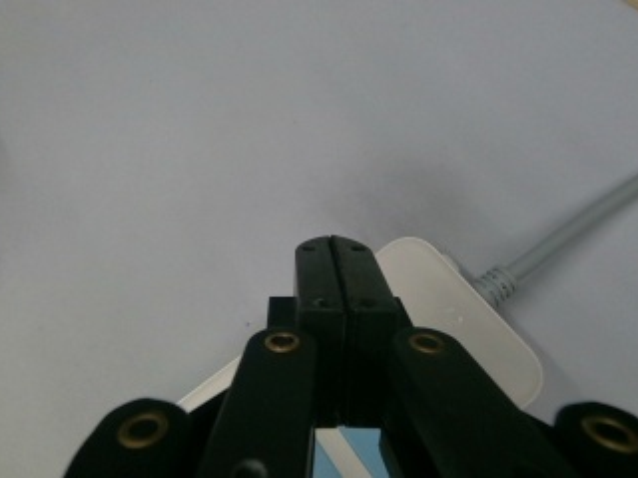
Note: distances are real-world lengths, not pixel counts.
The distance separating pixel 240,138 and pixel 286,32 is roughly 74 mm.
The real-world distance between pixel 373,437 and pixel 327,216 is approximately 100 mm.
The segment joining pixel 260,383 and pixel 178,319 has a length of 150 mm.
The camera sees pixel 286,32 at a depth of 251 mm.
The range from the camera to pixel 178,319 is 196 mm.
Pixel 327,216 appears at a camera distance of 206 mm.
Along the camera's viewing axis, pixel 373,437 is 144 mm out.
